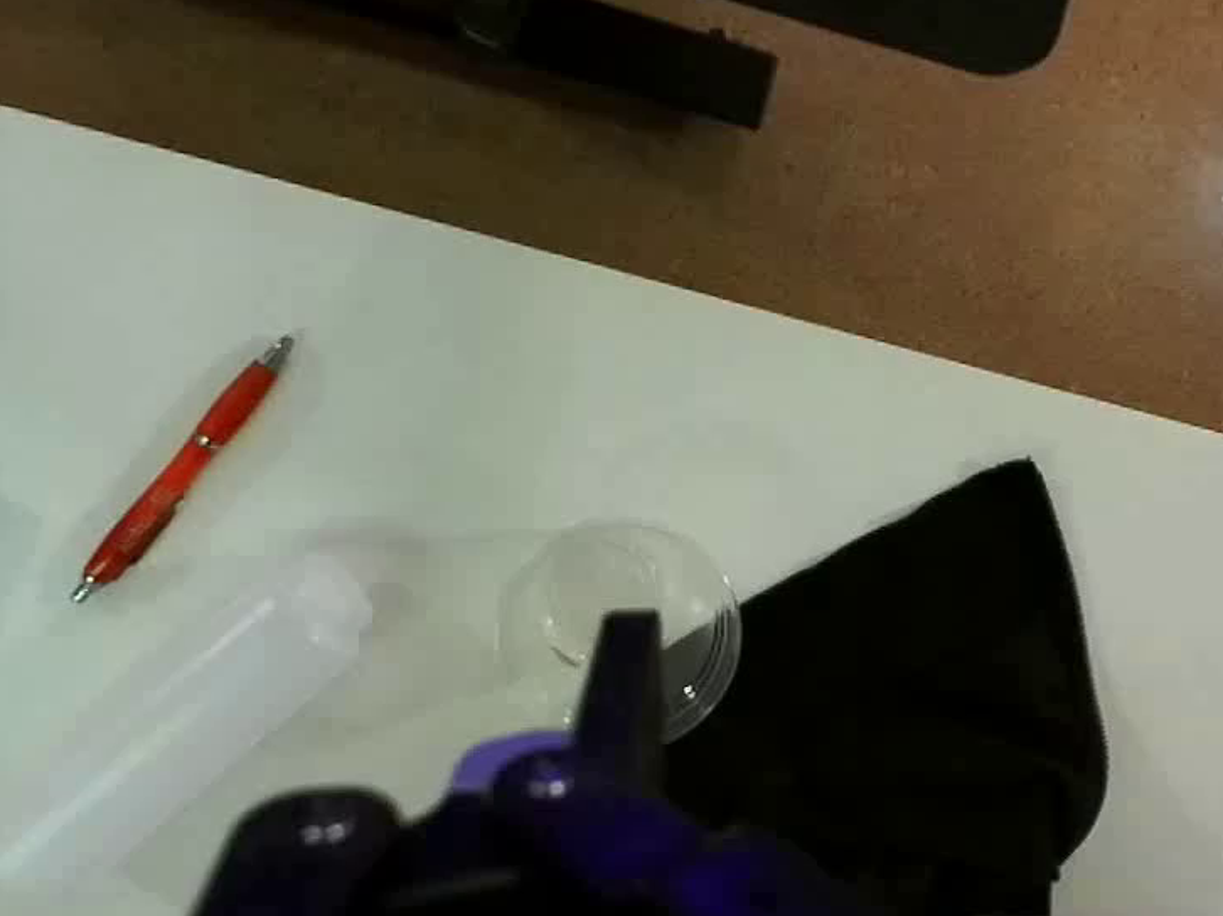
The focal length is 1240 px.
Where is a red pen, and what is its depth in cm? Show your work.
Position in the image: (123, 546)
Endpoints: (79, 602), (292, 337)
Size in pixels = √((292 − 79)² + (602 − 337)²) = 340 px
Actual size ≈ 13.9 cm
Depth = focal length × actual size ÷ size in pixels = 1240 × 13.9 ÷ 340 = 50.7 cm
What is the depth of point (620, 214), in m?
1.328
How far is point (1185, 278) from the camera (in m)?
1.465
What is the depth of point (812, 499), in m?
0.572
